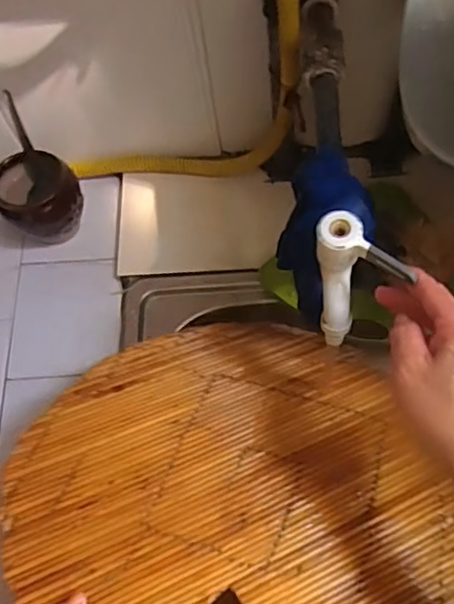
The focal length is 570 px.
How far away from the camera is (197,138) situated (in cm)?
73.2

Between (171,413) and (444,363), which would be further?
(171,413)

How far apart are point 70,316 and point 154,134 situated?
245 millimetres

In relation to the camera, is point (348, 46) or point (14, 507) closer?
point (14, 507)

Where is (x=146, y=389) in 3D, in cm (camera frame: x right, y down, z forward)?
(-7.9, 8.6, 56.0)

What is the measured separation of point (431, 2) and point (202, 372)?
374 millimetres

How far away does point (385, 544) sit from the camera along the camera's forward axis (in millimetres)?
442

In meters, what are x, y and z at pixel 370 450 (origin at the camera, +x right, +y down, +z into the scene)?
(0.131, 0.135, 0.501)

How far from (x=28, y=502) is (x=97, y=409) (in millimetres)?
104

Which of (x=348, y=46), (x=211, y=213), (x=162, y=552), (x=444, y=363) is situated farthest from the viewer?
(x=211, y=213)

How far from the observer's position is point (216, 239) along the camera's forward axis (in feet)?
2.306

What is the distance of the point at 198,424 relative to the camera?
0.530 metres

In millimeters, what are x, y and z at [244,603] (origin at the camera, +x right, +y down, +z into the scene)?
(13, 231, 416)

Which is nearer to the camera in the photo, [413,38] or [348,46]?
[413,38]

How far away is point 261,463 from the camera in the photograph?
19.59 inches

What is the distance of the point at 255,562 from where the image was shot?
437 mm

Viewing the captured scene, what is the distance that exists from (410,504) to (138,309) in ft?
1.221

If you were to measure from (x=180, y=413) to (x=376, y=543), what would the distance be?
213mm

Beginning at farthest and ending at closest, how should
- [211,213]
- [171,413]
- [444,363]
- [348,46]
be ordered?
[211,213]
[348,46]
[171,413]
[444,363]

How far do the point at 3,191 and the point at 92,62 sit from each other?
0.180 m

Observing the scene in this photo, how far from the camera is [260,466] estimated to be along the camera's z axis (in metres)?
0.495

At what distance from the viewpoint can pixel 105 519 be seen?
0.467 metres

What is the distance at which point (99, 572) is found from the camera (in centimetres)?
44.0
